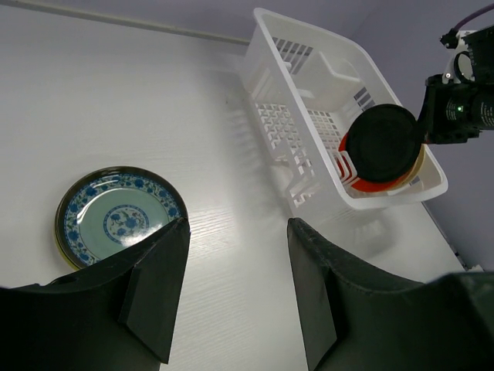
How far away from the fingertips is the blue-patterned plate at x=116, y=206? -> Estimated at 28.1 cm.
